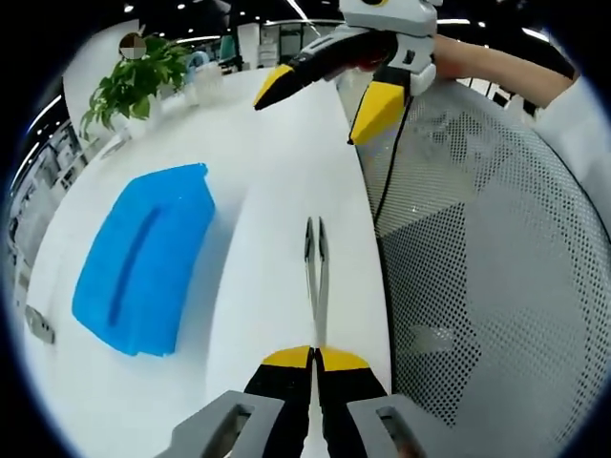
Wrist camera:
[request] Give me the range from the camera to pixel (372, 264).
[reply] 164 mm
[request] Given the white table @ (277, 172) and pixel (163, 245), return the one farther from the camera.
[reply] the white table @ (277, 172)
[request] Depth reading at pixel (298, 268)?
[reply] 161 mm
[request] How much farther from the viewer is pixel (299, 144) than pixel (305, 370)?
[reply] 191 mm
